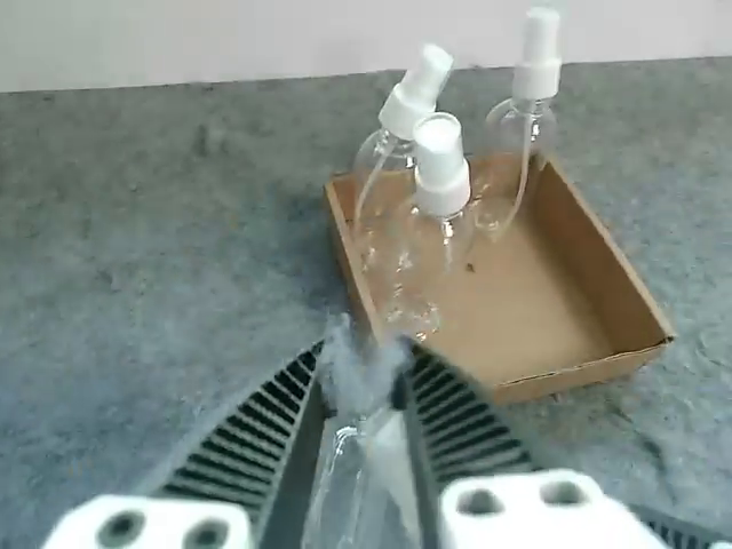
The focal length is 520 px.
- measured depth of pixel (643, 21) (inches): 18
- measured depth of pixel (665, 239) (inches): 14
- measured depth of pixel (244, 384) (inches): 11
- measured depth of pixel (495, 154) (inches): 12
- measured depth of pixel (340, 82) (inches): 17
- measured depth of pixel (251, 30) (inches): 16
